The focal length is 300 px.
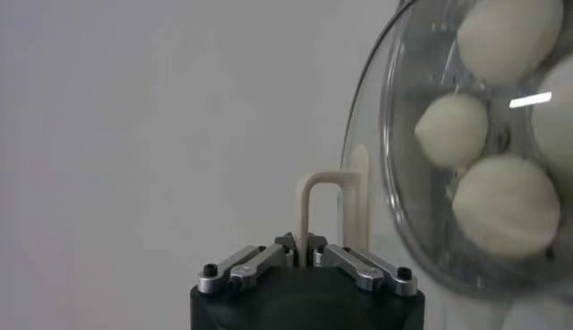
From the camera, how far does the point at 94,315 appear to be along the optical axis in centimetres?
55.8

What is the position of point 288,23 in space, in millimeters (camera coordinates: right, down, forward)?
(1, -274, 565)

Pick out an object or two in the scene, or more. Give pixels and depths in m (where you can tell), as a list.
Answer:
- baozi (452,132): 0.273 m
- glass (401,208)

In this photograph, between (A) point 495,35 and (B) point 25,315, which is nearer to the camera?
(A) point 495,35

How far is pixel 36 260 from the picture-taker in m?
0.557

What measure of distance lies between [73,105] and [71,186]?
15.6 cm

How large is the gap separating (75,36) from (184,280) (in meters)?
0.516

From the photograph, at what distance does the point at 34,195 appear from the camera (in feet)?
1.832

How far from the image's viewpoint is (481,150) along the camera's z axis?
25.9cm

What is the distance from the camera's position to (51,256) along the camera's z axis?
55.8 centimetres

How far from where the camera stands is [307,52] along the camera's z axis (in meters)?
0.564

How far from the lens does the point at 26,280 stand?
0.555m

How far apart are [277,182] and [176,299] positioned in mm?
295

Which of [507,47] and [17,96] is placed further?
[17,96]

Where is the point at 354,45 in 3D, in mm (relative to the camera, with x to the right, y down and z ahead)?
(127, -232, 564)

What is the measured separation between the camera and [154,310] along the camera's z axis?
558 mm

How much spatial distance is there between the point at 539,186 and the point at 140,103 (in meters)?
0.601
